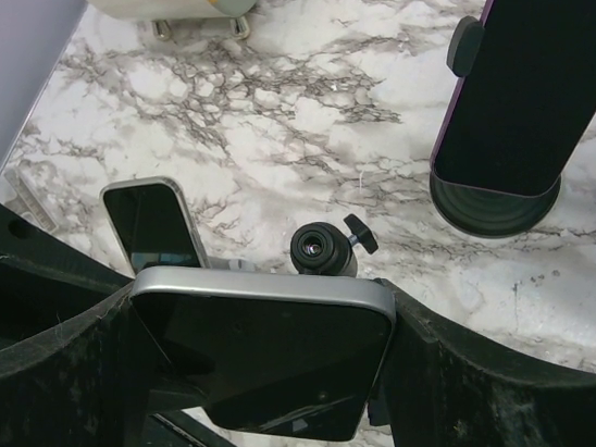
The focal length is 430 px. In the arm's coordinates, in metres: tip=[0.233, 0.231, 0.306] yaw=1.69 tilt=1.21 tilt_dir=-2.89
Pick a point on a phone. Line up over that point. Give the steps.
Phone: at (151, 220)
Where the gripper would land: (265, 289)
Gap right in the image ≈ -0.155 m
Gap up in the image ≈ 0.092 m
Image right, in the arm's axes = (cos(yaw), sin(yaw)) = (cos(1.69), sin(1.69)) = (-0.119, 0.993)
Image up, in the arm's axes = (-sin(yaw), cos(yaw)) = (-0.993, -0.119)
Move = gap right × image right + gap up × image up = -0.155 × (-0.119, 0.993) + 0.092 × (-0.993, -0.119) = (-0.073, -0.165) m
New position = tip + move = (0.233, 0.231) + (-0.073, -0.165) = (0.160, 0.066) m
Distance to move = √((-0.073)² + (-0.165)²) = 0.180 m
Lined up before moving (within 0.02 m)? 0.180 ≥ 0.02, so no
